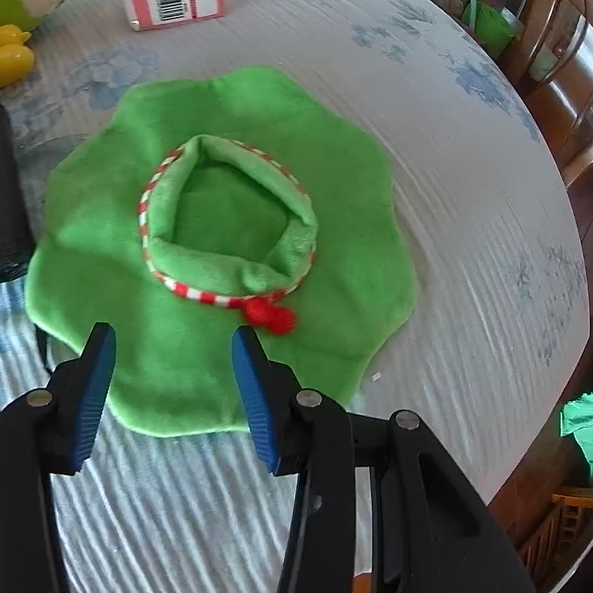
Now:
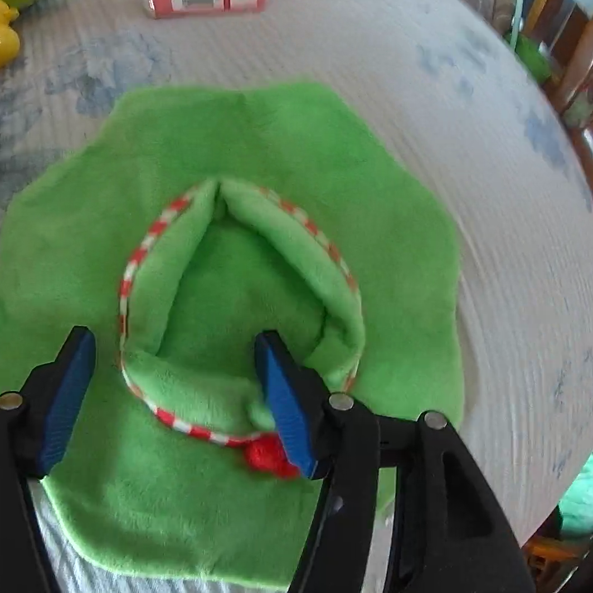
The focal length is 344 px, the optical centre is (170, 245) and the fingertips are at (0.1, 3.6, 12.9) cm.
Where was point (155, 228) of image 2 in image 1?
[160, 169]
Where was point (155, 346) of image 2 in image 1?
[169, 236]
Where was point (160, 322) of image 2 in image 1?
[170, 222]
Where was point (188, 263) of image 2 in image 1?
[184, 186]
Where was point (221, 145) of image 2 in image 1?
[200, 116]
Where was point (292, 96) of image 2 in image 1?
[248, 78]
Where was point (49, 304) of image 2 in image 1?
[88, 229]
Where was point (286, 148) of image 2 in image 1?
[246, 112]
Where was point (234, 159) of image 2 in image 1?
[210, 123]
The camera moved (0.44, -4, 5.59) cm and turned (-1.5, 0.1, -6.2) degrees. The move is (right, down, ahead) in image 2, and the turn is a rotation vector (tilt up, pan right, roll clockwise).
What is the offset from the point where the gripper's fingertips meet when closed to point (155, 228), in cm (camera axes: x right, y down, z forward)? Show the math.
In image 1: (160, 169)
Lens distortion: small
Without the rotation = (160, 169) rotated by (1.5, -0.1, 6.2) degrees = (168, 159)
Shift in y = 159 - 228 = -69 px
Pixels from centre = 159 - 245 = -86 px
Depth = (focal length × move down - pixels from centre × move ahead) / shift = (344 × (-4) - (-86) × 5.59) / (-69) = (-1376 - (-480.74)) / (-69) = -895.26 / (-69) = 13.0 cm
Right of the camera = (x - centre x) × depth / focal length = (155 - 170) × 13.0 / 344 = -0.6 cm
Down from the camera = (y - centre y) × depth / focal length = (228 - 245) × 13.0 / 344 = -0.6 cm
From the fingertips = (right, down, depth) - fingertips = (-0.6, -0.6, 13.0) - (0.1, 3.6, 12.9) = (-0.7, -4.2, 0.1) cm
If I closed now, would that point be between the fingertips? no
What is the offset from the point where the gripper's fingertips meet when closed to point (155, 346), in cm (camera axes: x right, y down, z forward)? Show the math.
In image 1: (169, 236)
Lens distortion: small
Without the rotation = (169, 236) rotated by (1.5, -0.1, 6.2) degrees = (170, 227)
Shift in y = 227 - 346 = -119 px
Pixels from centre = 227 - 245 = -18 px
Depth = (focal length × move down - pixels from centre × move ahead) / shift = (344 × (-4) - (-18) × 5.59) / (-119) = (-1376 - (-100.62)) / (-119) = -1275.38 / (-119) = 10.7 cm
Right of the camera = (x - centre x) × depth / focal length = (155 - 170) × 10.7 / 344 = -0.5 cm
Down from the camera = (y - centre y) × depth / focal length = (346 - 245) × 10.7 / 344 = 3.1 cm
From the fingertips = (right, down, depth) - fingertips = (-0.5, 3.1, 10.7) - (0.1, 3.6, 12.9) = (-0.6, -0.5, -2.2) cm
If I closed now, would that point be between the fingertips? yes
